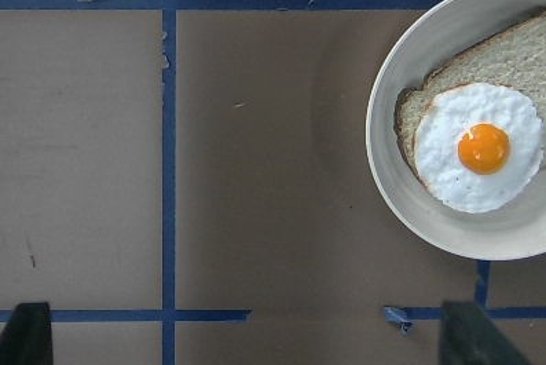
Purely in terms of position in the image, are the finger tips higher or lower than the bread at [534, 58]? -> Lower
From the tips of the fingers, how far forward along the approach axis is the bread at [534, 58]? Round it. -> Roughly 29 centimetres
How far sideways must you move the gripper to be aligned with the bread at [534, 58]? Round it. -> 22 centimetres to the right
